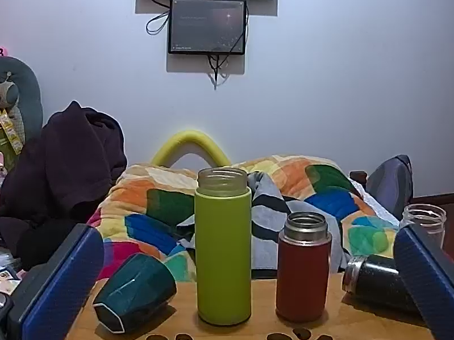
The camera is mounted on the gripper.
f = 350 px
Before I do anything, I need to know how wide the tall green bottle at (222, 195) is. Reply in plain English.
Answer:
For the tall green bottle at (222, 195), the width is 6.0 centimetres.
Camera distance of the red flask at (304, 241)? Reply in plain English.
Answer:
The range from the camera to the red flask at (304, 241) is 36.4 centimetres.
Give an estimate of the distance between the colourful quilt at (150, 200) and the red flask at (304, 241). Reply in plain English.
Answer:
The 3D distance between the colourful quilt at (150, 200) and the red flask at (304, 241) comes to 64.4 centimetres.
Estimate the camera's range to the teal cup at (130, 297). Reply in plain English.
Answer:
The estimated depth of the teal cup at (130, 297) from the camera is 33.2 centimetres.
